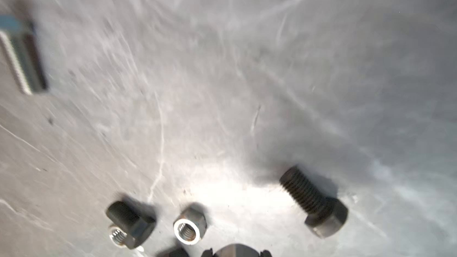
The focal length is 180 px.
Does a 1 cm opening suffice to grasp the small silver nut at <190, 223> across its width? No.
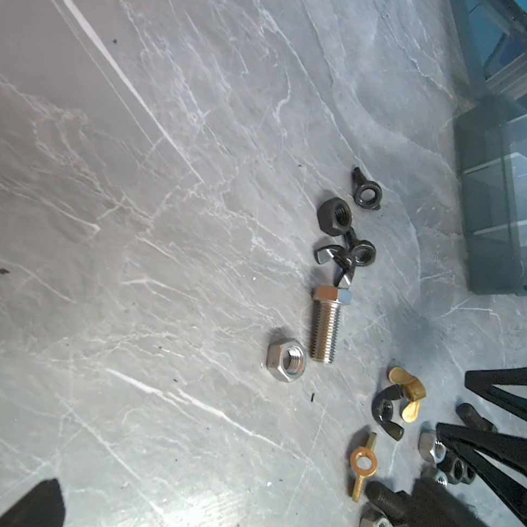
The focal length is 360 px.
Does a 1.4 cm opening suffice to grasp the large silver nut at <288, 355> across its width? No.
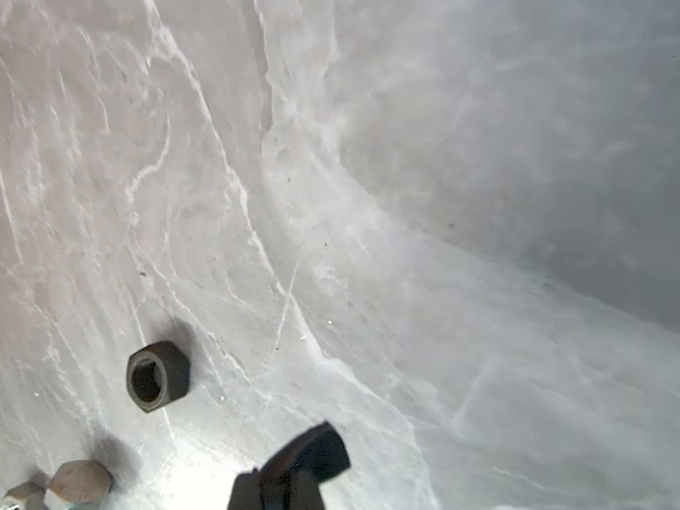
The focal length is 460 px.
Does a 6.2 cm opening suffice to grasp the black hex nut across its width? Yes.
